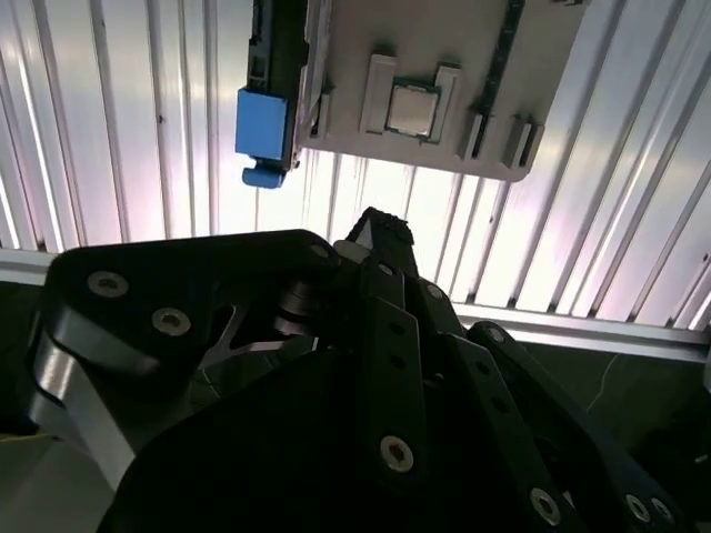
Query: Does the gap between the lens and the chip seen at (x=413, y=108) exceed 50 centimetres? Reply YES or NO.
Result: NO
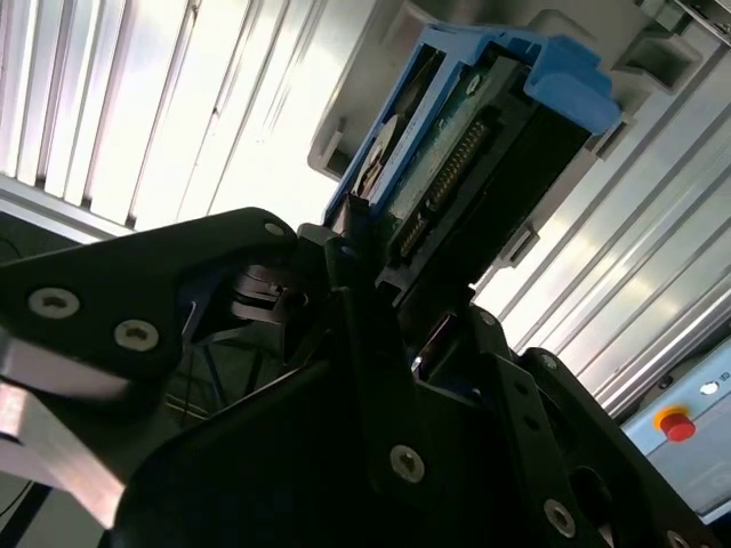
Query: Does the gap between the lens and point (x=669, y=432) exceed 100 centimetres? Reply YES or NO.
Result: NO
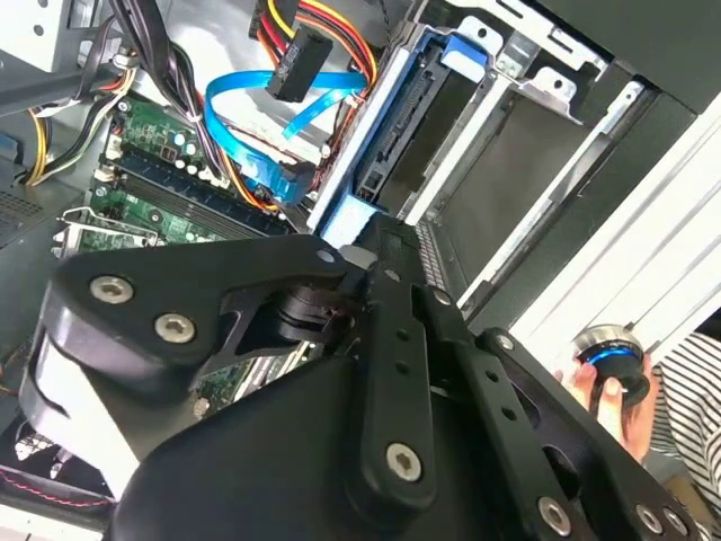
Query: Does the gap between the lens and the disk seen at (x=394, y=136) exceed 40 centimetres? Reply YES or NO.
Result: NO
